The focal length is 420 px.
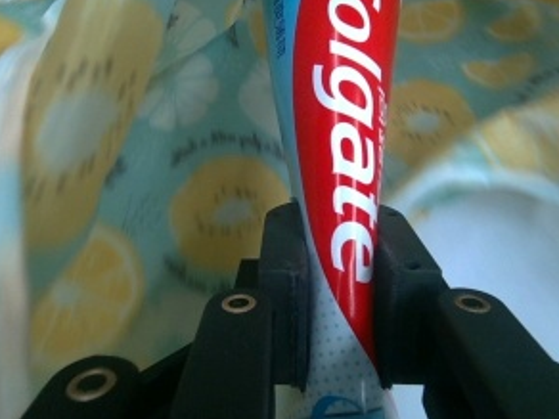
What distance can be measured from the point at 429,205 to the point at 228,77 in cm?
10.2

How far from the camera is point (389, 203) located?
170 millimetres

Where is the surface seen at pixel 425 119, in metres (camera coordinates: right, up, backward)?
(0.066, 0.040, -0.183)

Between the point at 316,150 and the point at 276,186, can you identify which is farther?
the point at 276,186

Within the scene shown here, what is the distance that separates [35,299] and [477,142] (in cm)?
18.8

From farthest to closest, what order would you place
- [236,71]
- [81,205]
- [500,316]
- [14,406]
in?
[236,71] > [81,205] > [14,406] > [500,316]

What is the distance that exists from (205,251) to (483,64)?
15.7 centimetres

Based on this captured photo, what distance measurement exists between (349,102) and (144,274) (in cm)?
10.6

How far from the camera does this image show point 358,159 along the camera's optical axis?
8.4 centimetres

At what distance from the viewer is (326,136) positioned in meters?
0.083

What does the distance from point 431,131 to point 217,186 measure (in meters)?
0.097

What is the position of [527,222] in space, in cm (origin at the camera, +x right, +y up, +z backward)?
(10.6, -0.6, -17.2)

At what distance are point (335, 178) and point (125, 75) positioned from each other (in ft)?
0.420

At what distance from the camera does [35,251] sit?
151mm

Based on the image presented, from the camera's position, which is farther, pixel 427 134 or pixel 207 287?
pixel 427 134

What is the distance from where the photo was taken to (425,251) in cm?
8.2

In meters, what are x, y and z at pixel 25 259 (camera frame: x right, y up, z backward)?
(-0.091, -0.018, -0.150)

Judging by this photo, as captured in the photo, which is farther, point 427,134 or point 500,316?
point 427,134

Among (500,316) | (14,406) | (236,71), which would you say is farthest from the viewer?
(236,71)

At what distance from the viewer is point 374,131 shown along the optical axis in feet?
0.277

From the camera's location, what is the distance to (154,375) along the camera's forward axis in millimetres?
65

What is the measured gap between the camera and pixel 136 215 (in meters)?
0.160

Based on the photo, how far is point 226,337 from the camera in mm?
63
